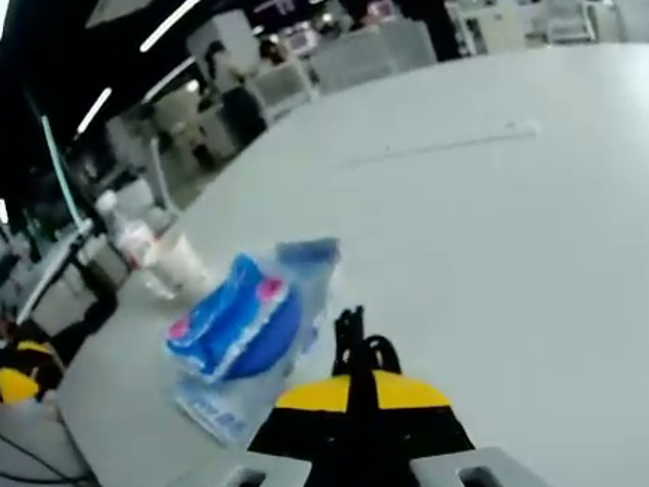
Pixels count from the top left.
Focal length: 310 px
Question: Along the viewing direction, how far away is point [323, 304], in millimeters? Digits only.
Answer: 265

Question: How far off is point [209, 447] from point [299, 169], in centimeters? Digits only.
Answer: 47.8

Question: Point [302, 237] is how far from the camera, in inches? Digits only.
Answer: 15.3

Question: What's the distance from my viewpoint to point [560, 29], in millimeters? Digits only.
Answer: 1778

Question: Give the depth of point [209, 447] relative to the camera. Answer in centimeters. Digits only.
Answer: 21.2

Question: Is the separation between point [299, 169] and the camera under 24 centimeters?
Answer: no

